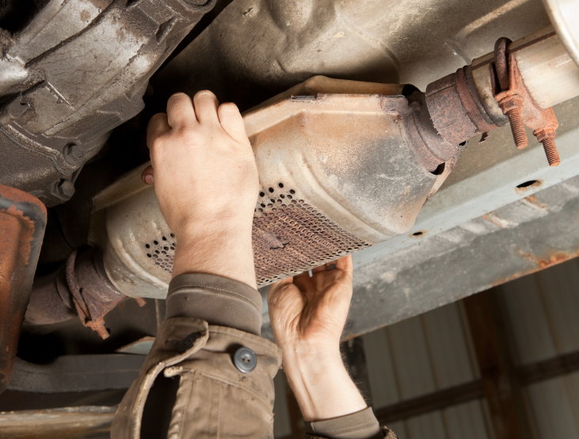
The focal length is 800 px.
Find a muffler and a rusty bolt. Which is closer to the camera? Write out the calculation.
Muffler: pixel (302, 181), depth ~ 74.7 cm
Rusty bolt: pixel (515, 118), depth ~ 67.3 cm
Comparison: 67.3 < 74.7
Answer: rusty bolt
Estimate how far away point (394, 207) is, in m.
0.788
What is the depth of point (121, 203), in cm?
88.0
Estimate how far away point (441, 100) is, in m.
0.732
